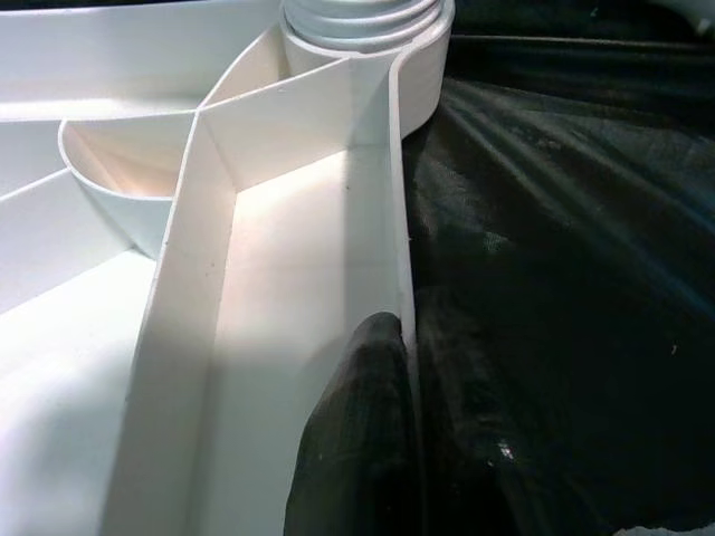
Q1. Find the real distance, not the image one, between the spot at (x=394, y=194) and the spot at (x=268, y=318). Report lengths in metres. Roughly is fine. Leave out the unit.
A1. 0.06

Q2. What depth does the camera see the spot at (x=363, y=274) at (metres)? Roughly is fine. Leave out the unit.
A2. 0.14

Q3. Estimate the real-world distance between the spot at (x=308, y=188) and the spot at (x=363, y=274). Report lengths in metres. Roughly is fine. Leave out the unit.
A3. 0.05

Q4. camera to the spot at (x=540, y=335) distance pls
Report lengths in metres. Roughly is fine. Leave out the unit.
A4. 0.12

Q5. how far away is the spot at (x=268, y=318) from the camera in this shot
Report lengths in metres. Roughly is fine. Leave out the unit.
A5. 0.14

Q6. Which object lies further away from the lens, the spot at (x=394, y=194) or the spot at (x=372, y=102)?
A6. spot at (x=372, y=102)

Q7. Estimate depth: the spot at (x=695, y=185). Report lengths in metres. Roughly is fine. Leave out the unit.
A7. 0.15

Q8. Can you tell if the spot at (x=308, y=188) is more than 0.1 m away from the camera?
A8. yes

